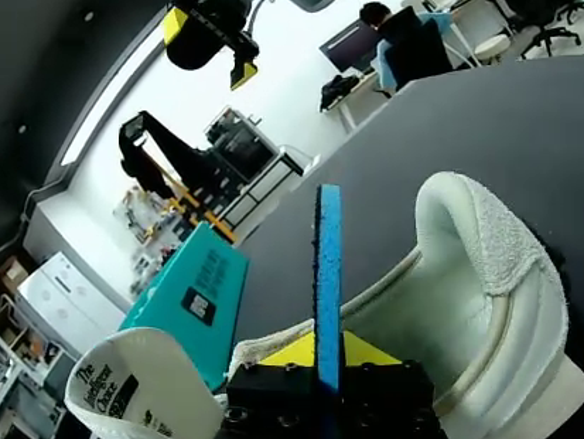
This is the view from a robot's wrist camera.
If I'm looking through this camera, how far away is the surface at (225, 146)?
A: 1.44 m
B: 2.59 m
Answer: B
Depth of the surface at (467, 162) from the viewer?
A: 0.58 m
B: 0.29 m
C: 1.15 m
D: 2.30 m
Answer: B
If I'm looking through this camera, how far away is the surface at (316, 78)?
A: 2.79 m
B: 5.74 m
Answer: A
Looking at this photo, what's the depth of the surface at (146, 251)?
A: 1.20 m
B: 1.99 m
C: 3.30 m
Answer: C
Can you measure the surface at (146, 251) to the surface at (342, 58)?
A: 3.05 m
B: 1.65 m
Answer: A
